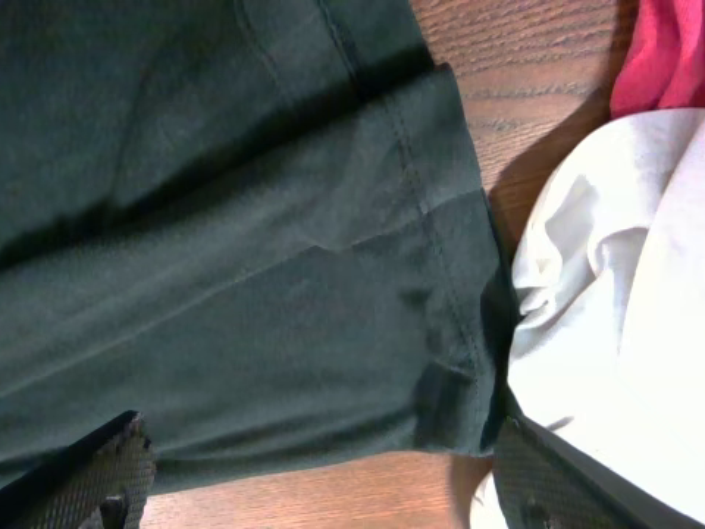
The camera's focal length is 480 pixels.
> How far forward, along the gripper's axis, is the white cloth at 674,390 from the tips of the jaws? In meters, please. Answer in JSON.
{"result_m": 0.051}
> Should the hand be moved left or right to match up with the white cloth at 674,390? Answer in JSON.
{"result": "right"}
